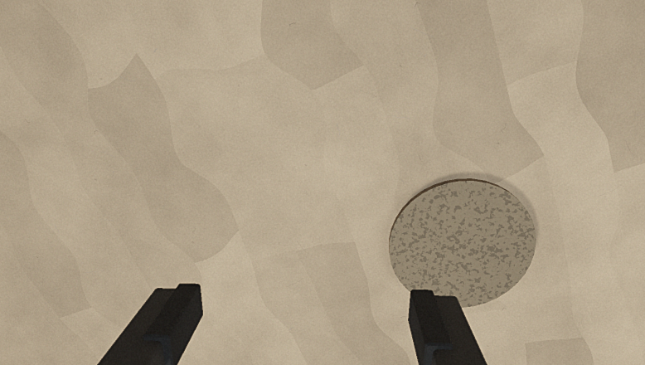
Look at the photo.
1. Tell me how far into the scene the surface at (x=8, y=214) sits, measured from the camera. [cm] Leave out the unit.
26
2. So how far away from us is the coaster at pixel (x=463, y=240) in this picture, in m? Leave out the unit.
0.24
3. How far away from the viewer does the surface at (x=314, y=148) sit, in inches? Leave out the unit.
9
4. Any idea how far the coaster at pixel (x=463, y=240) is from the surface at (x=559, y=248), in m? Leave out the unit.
0.06
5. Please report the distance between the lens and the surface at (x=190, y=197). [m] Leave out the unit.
0.25
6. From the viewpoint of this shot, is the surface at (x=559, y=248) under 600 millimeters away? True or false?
True.
